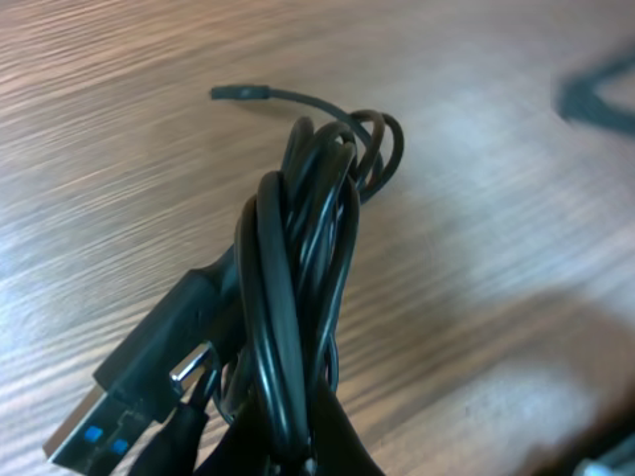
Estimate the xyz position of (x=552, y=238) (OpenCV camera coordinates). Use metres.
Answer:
(0.167, 0.001, 0.313)

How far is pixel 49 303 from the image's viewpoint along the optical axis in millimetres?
224

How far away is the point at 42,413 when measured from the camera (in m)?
0.223

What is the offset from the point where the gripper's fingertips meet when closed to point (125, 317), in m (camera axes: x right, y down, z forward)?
(-0.102, 0.011, 0.140)

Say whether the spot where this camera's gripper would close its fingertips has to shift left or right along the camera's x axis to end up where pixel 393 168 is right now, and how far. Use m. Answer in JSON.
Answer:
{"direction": "right", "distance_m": 0.054}

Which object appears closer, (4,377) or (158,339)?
(158,339)

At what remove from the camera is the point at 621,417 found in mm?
333

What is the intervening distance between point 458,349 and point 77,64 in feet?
0.954

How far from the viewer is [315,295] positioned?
0.089m

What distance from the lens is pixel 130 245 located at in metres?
0.235

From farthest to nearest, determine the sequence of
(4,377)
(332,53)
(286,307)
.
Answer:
(332,53) → (4,377) → (286,307)

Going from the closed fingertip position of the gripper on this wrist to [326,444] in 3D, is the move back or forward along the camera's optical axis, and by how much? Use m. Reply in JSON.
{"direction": "back", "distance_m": 0.034}

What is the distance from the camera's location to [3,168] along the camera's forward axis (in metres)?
0.218

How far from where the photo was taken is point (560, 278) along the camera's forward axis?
31.5 cm

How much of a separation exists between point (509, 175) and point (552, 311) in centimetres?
10.3

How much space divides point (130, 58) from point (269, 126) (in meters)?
0.086

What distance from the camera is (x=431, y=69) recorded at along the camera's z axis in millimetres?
286

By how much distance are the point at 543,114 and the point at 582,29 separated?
73 mm

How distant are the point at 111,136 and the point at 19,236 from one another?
72 mm

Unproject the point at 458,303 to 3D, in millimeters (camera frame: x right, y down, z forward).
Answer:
(94, 44, 292)

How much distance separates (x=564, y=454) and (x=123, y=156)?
362 millimetres

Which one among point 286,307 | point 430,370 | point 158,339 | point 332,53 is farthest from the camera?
point 430,370

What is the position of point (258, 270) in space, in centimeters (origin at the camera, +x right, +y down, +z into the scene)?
(-1.1, 0.6, 8.1)

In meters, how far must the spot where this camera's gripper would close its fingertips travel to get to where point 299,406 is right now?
0.025

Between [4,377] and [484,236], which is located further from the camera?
[484,236]

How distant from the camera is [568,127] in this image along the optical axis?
31.6 cm

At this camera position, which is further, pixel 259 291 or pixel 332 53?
pixel 332 53
